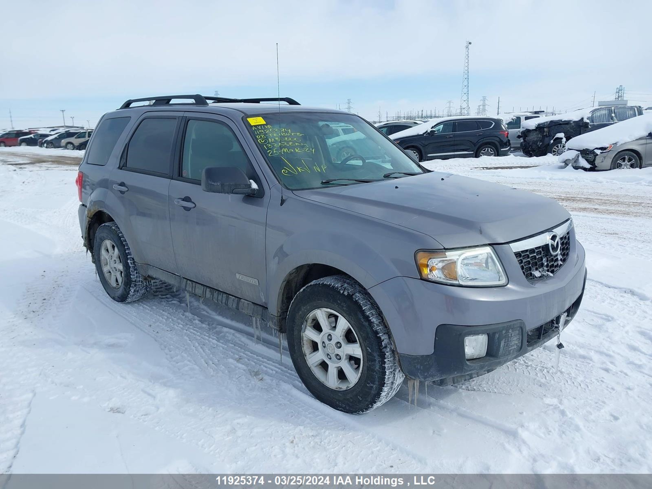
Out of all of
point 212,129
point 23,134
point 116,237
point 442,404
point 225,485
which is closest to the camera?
point 225,485

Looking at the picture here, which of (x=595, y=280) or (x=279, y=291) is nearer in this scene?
(x=279, y=291)

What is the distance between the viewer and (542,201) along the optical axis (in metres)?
3.45

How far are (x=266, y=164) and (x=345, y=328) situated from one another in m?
1.30

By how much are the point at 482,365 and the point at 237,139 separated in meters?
2.31

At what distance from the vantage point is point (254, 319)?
4.40 meters

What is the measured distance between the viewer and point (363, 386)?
9.76ft

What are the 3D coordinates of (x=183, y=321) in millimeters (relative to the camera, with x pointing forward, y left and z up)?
(4707, 1313, -708)

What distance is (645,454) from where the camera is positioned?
2.69 metres

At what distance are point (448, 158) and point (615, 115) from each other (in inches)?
262

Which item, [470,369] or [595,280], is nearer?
[470,369]

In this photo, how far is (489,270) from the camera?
2771 millimetres

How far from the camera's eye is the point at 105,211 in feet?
16.6

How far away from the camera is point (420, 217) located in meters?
2.92

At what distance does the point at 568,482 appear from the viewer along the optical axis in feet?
8.29

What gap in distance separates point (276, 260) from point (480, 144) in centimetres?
1636

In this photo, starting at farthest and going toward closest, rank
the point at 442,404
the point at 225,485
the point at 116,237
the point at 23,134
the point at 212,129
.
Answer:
the point at 23,134 > the point at 116,237 > the point at 212,129 > the point at 442,404 > the point at 225,485

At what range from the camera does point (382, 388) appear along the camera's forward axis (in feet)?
9.53

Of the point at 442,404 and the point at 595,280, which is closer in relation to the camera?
the point at 442,404

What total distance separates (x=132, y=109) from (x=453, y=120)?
14724 millimetres

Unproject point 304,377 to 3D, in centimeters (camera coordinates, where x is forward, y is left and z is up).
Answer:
(334, 14, -87)

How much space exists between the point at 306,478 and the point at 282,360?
4.37 feet

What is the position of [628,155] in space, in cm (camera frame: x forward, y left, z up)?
(1266, -748, 220)
